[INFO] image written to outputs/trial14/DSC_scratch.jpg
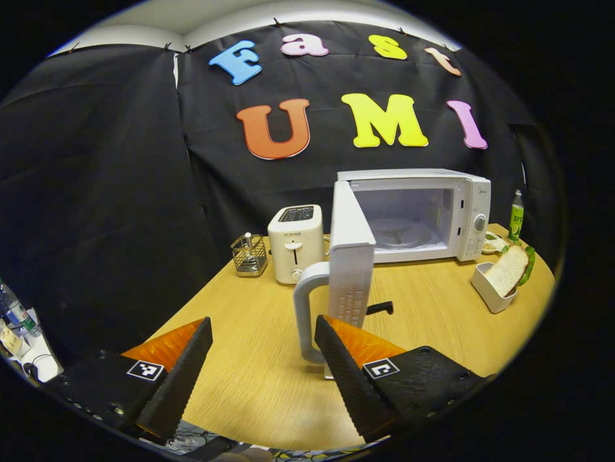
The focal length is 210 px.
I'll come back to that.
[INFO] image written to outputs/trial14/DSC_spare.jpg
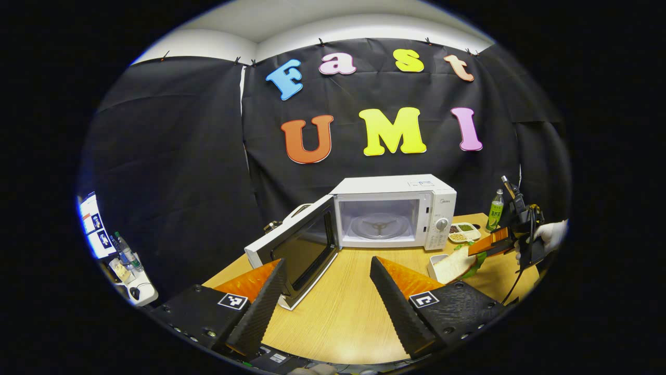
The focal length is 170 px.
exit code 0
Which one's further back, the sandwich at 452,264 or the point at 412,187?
The point at 412,187 is further.
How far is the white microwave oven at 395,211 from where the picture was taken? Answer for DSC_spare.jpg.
Looks like 0.659 metres.
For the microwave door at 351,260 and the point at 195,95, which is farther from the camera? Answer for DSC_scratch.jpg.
It's the point at 195,95.
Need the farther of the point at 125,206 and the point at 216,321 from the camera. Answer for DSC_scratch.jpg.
The point at 125,206, by depth.
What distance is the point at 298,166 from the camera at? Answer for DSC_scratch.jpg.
0.780 metres, roughly.
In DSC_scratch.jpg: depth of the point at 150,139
0.554 metres, roughly.
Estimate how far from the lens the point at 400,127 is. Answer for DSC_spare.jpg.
It's about 0.777 metres away.
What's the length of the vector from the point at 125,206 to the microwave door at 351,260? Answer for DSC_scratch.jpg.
About 0.771 metres.
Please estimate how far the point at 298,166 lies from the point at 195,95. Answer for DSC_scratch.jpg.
The distance is about 0.665 metres.
